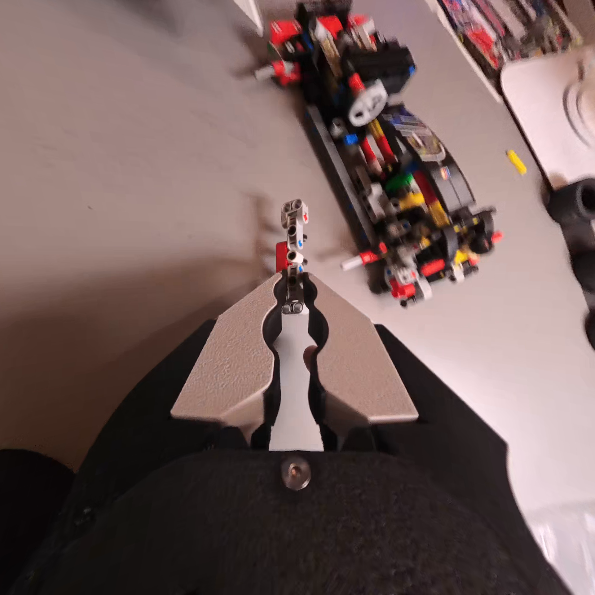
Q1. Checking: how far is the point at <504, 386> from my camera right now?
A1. 20.4 cm.

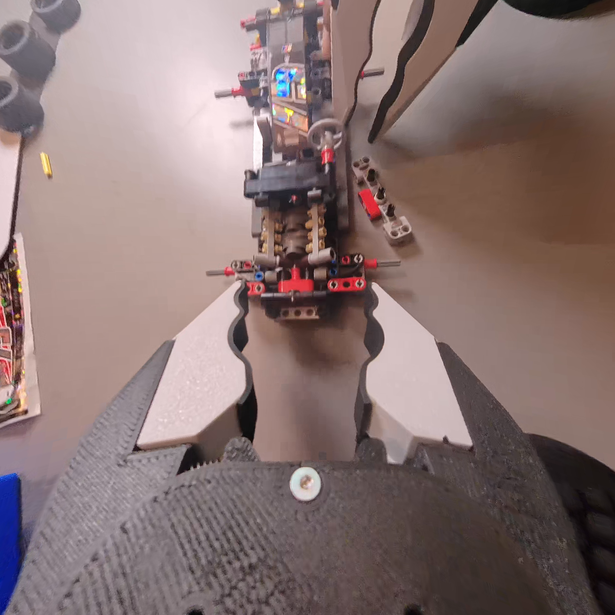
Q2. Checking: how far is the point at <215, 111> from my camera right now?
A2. 23.0 cm.

